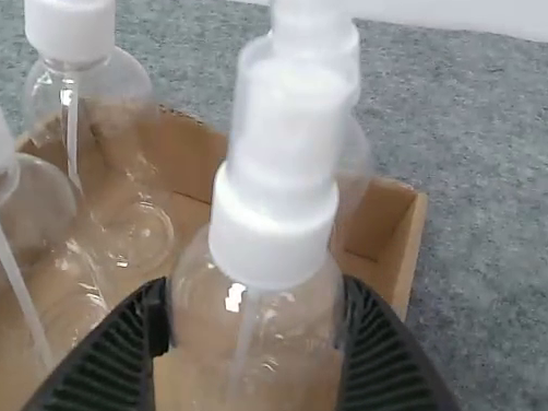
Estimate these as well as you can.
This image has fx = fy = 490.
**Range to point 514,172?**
10.2 in

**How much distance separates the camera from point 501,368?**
7.7 in

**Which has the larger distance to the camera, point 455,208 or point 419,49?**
point 419,49

